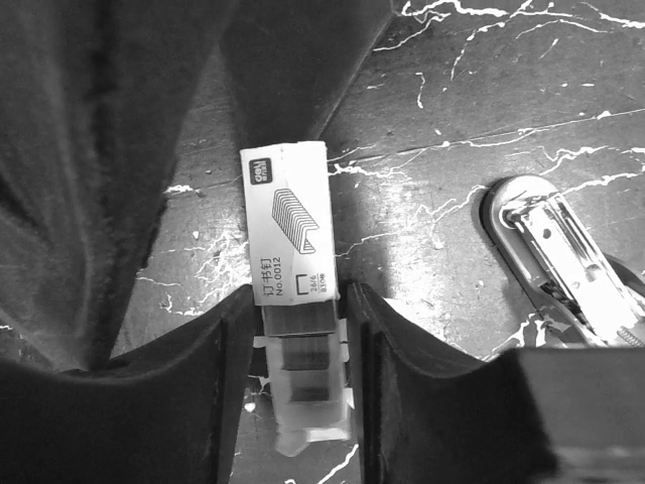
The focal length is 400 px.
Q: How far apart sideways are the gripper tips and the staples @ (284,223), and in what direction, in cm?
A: Left: 0.5 centimeters
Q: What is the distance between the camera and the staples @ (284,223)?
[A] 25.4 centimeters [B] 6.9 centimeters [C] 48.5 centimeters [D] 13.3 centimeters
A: D
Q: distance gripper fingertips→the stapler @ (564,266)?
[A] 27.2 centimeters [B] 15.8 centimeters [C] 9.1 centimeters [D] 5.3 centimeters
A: C
